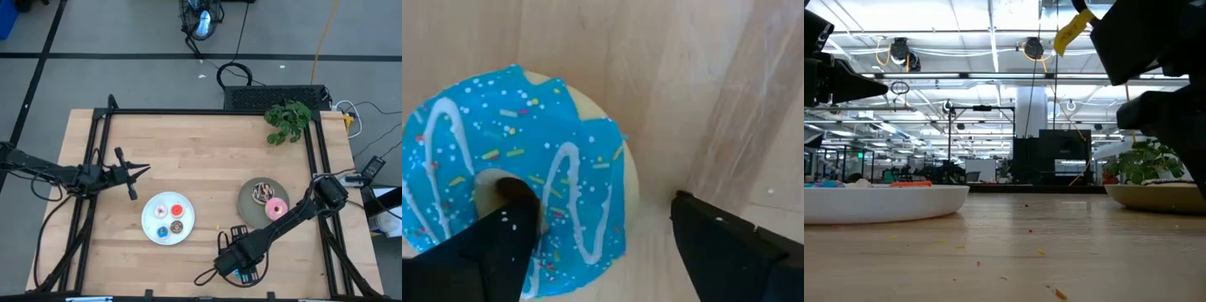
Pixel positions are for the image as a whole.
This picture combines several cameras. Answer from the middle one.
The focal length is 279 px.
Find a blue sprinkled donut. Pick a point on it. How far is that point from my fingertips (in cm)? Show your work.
Where the fingertips would meet: at (604, 202), depth: about 10.9 cm
Blue sprinkled donut: at (508, 166), depth: about 7.7 cm
Ahead = object depth - fingertip depth = 7.7 - 10.9 = -3.2 cm
Right of the fingertips: about -3.0 cm
Down from the fingertips: about -1.5 cm
Distance = sqrt(ahead^2 + right^2 + down^2) = sqrt((-3.2)^2 + (-3.0)^2 + (-1.5)^2) = 4.6 cm
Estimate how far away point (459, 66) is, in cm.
8.7
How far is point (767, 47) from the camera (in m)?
0.080
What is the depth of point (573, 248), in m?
0.084
